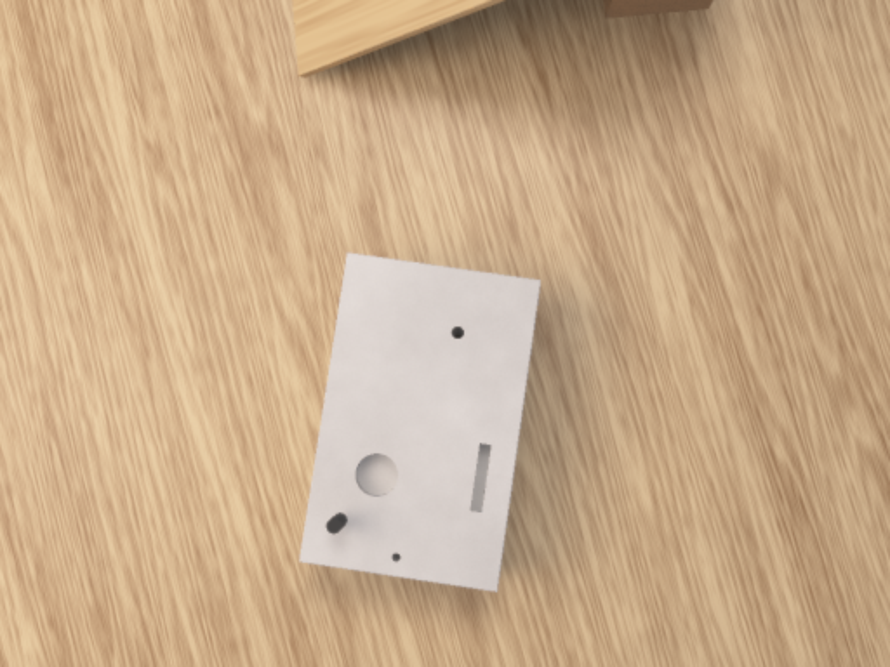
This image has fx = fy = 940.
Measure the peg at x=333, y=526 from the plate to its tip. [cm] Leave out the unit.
2.3
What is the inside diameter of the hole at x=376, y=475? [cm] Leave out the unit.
2.1
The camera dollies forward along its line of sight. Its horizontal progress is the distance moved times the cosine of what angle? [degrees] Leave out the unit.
86
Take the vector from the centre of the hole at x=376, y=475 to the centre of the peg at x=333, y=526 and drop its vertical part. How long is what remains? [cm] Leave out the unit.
2.8
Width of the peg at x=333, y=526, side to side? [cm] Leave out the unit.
0.7
